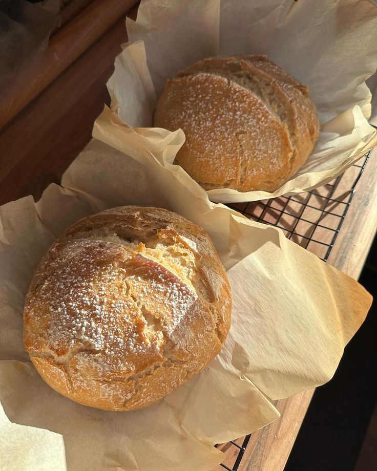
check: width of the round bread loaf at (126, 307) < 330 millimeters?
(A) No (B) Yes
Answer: B
